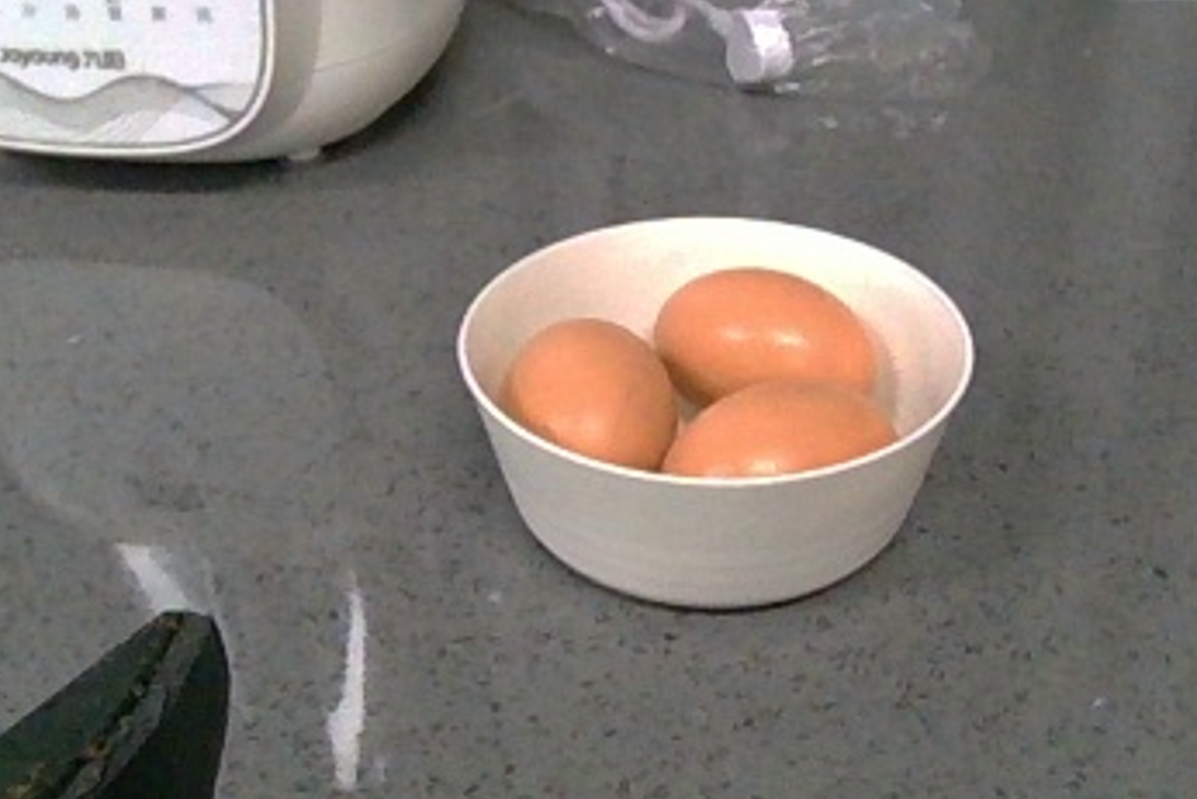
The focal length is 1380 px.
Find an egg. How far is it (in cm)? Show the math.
Position in the image: (586, 378)
Opposite edges: (520, 351), (675, 429)
Size in pixels = √((675 - 520)² + (429 - 351)²) = 174 px
Actual size ≈ 4.2 cm
Depth = focal length × actual size / size in pixels = 1380 × 4.2 / 174 = 33.3 cm
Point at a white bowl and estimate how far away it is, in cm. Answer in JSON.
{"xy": [648, 534], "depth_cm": 28.7}
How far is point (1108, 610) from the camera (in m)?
0.308
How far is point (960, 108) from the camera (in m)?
0.575
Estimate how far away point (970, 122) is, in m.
0.564
